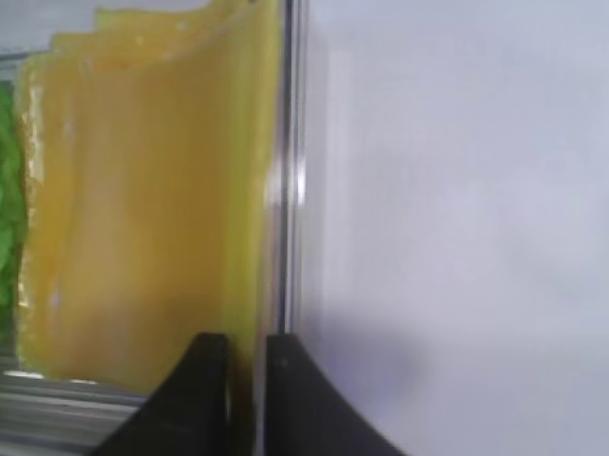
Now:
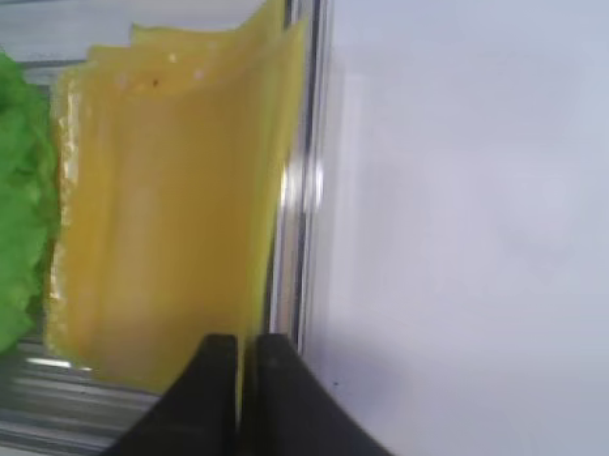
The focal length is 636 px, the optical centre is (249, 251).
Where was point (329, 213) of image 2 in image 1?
[317, 201]
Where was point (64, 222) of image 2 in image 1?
[31, 225]
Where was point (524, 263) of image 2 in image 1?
[530, 247]
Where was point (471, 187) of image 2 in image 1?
[468, 167]
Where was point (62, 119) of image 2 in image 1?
[24, 114]
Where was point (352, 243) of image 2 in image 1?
[342, 234]
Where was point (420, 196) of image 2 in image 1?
[413, 180]
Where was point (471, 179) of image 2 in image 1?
[468, 159]
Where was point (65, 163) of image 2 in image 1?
[30, 162]
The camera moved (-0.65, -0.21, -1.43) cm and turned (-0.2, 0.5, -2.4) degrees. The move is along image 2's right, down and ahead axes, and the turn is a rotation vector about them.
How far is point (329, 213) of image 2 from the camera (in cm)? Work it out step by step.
In image 1: (317, 201)
Lens distortion: small
With the camera's turn undone = (317, 201) rotated by (0.2, -0.5, 2.4) degrees = (313, 202)
Shift in x = 313 - 329 = -16 px
Pixels from centre = 313 - 249 = 64 px
Depth = (focal length · move right - pixels from centre · move ahead) / shift = (636 · (-0.65) - 64 · (-1.43)) / (-16) = (-413.4 - (-91.52)) / (-16) = -321.88 / (-16) = 20.1 cm
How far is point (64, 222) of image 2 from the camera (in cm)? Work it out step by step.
In image 1: (31, 225)
Lens distortion: small
With the camera's turn undone = (31, 225) rotated by (0.2, -0.5, 2.4) degrees = (26, 213)
Shift in x = 26 - 64 = -38 px
Pixels from centre = 26 - 249 = -223 px
Depth = (focal length · move right - pixels from centre · move ahead) / shift = (636 · (-0.65) - (-223) · (-1.43)) / (-38) = (-413.4 - 318.89) / (-38) = -732.29 / (-38) = 19.3 cm
